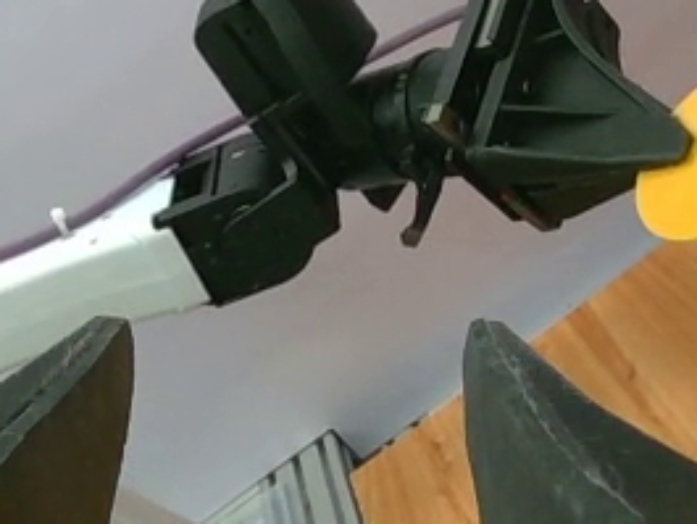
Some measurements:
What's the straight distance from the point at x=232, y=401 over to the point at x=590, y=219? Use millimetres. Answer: About 378mm
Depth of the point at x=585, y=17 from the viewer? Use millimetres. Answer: About 428mm
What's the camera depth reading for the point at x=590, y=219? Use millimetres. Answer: About 958mm
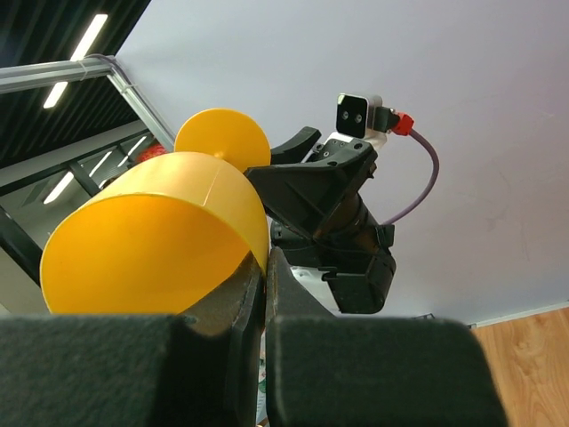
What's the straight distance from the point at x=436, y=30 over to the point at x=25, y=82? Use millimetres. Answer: About 729mm
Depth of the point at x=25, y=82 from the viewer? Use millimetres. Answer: About 631mm
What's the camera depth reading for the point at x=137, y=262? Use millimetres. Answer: About 156mm
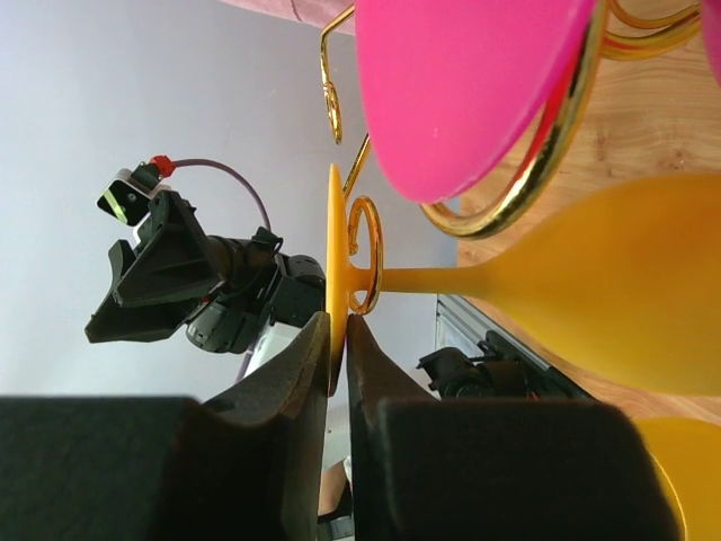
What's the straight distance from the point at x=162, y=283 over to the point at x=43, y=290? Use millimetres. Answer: About 560mm
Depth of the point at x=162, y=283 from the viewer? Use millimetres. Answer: About 329mm
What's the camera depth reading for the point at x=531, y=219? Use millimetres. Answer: About 601mm
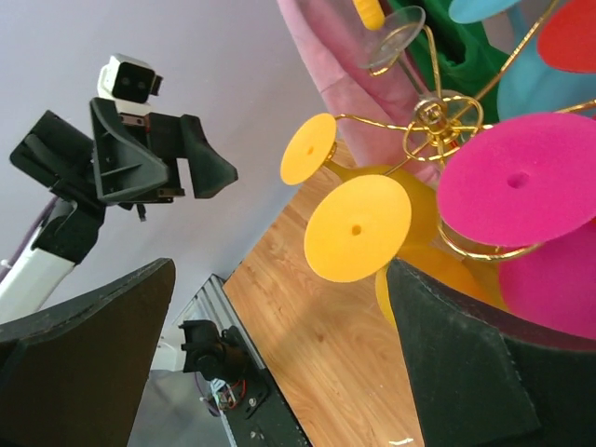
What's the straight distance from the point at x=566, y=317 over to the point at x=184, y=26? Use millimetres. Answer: About 778mm
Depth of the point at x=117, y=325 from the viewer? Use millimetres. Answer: About 104mm
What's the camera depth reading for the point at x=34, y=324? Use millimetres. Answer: About 81mm
